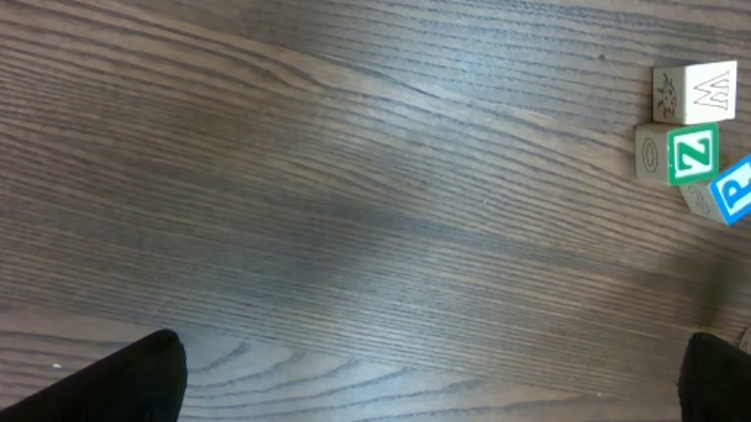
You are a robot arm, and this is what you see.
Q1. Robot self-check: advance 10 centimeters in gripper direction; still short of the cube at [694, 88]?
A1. Yep

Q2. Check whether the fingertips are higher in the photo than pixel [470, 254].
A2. Nope.

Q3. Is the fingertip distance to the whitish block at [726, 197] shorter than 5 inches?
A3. Nope

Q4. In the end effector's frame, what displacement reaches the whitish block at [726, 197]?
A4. You'd move 166 millimeters right, 45 millimeters down and 161 millimeters forward.

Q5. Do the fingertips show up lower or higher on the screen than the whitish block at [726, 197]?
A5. The fingertips are lower in the frame.

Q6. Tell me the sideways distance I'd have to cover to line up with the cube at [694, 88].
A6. Should be 139 millimeters right.

